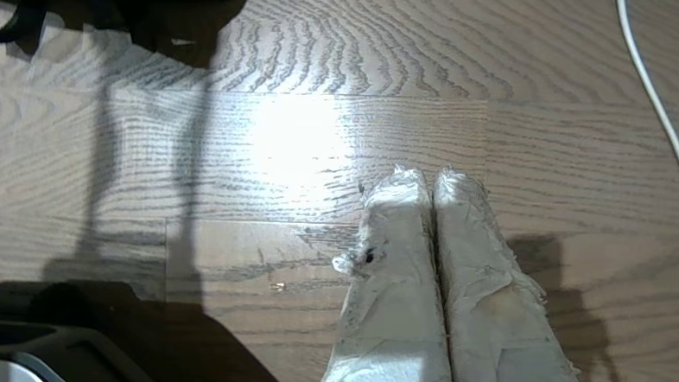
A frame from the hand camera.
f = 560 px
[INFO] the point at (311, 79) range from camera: 58.1 cm
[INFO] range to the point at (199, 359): 58.7 cm
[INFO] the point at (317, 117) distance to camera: 58.0 cm
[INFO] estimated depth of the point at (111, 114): 59.9 cm
